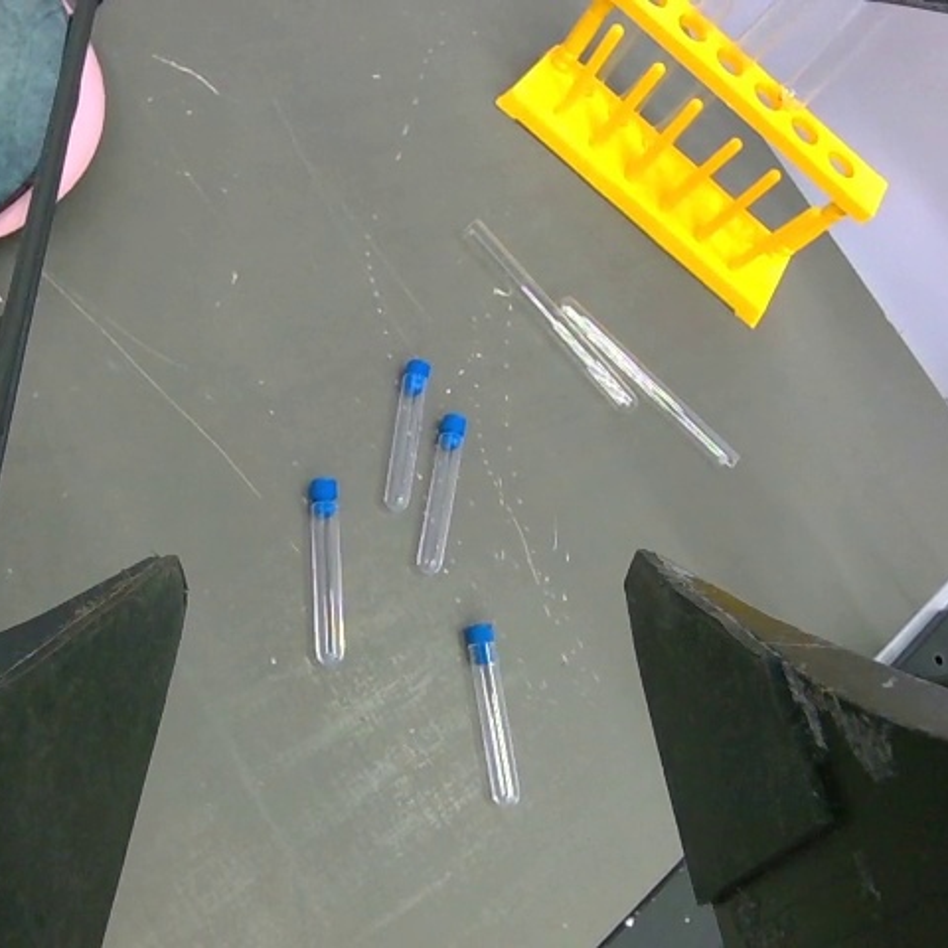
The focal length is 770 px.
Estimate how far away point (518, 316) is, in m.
0.466
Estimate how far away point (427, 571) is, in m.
0.386
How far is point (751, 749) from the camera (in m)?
0.095
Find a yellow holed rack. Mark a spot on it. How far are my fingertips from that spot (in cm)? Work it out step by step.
Where the fingertips would meet: pixel (402, 574), depth ≈ 14.9 cm
Yellow holed rack: pixel (595, 129), depth ≈ 52.8 cm
Forward = object depth − fingertip depth = 52.8 − 14.9 = 37.9 cm
Right of the fingertips ≈ 13.5 cm
Down from the fingertips ≈ -25.7 cm
Straight-line distance = √(forward² + right² + down²) = √(37.9² + 13.5² + (-25.7)²) = 47.7 cm
